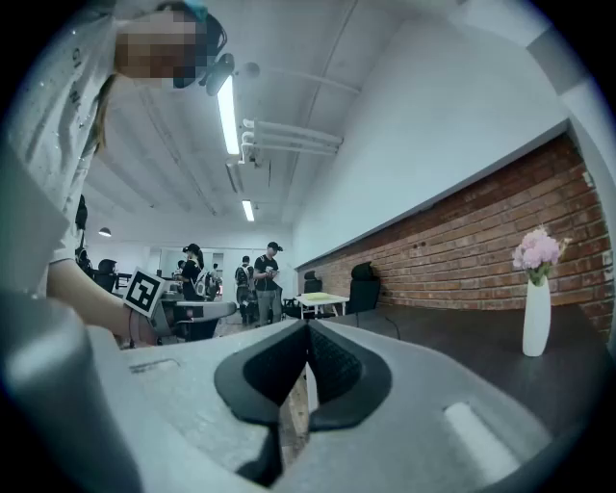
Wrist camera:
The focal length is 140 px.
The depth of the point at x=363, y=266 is 5 feet.
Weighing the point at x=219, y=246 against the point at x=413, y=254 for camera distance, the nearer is the point at x=413, y=254.
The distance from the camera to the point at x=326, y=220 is 8 feet.
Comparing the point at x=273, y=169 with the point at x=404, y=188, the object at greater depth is the point at x=273, y=169.
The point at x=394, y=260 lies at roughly 4 feet from the camera.
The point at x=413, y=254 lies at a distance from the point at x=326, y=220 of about 5 feet.
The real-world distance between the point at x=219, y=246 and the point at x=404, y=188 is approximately 18 feet.
